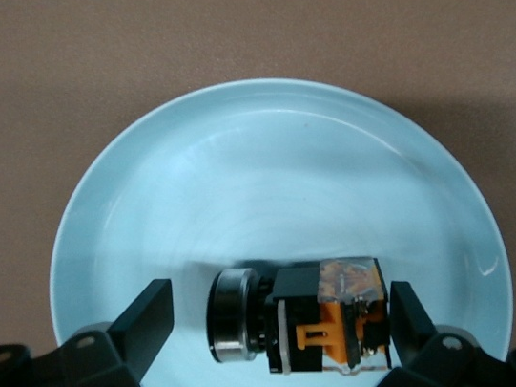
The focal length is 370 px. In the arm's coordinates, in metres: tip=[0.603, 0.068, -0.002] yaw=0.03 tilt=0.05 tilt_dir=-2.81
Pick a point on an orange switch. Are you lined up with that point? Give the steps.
Orange switch: at (307, 315)
Spot straight below the gripper: (281, 301)
Error right in the picture ≈ 0.013 m
Error up in the picture ≈ 0.011 m, ignoring height (the point only appears below the landing spot because of the viewpoint)
Picture right, in the arm's axes = (cos(yaw), sin(yaw)) = (cos(0.03), sin(0.03)) = (1.000, 0.030)
Picture up, in the arm's axes = (-sin(yaw), cos(yaw)) = (-0.030, 1.000)
Move = error right × picture right + error up × picture up = 0.013 × (1.000, 0.030) + 0.011 × (-0.030, 1.000) = (0.013, 0.011) m
Target = tip + move = (0.603, 0.068) + (0.013, 0.011) = (0.616, 0.079) m
Length of the move = √(0.013² + 0.011²) = 0.017 m
Lined up (within 0.02 m)? 0.017 < 0.02, so yes
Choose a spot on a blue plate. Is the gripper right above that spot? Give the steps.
Blue plate: at (283, 177)
Spot straight below the gripper: (281, 301)
Error right in the picture ≈ 0.003 m
Error up in the picture ≈ 0.056 m
Picture right, in the arm's axes = (cos(yaw), sin(yaw)) = (cos(0.03), sin(0.03)) = (1.000, 0.030)
Picture up, in the arm's axes = (-sin(yaw), cos(yaw)) = (-0.030, 1.000)
Move = error right × picture right + error up × picture up = 0.003 × (1.000, 0.030) + 0.056 × (-0.030, 1.000) = (0.001, 0.056) m
Target = tip + move = (0.603, 0.068) + (0.001, 0.056) = (0.604, 0.124) m
Length of the move = √(0.001² + 0.056²) = 0.056 m
Lined up (within 0.02 m)? 0.056 ≥ 0.02, so no
